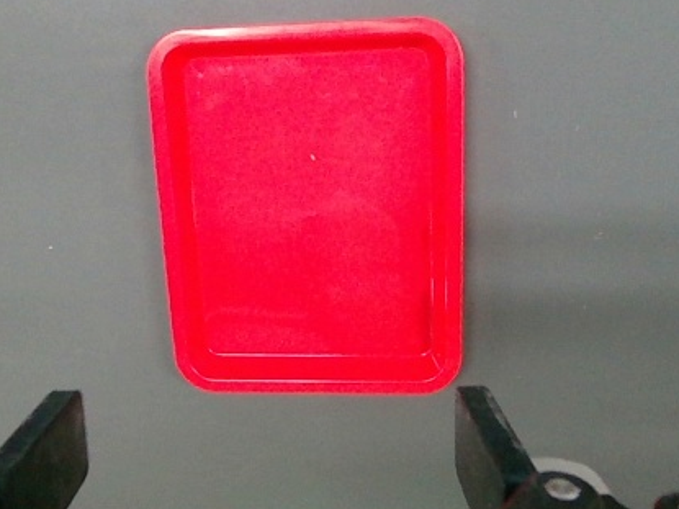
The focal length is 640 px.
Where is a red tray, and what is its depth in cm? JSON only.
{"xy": [310, 141], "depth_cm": 56.6}
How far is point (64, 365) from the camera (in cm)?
63.9
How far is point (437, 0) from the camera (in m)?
0.531
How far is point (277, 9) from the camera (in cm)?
54.5
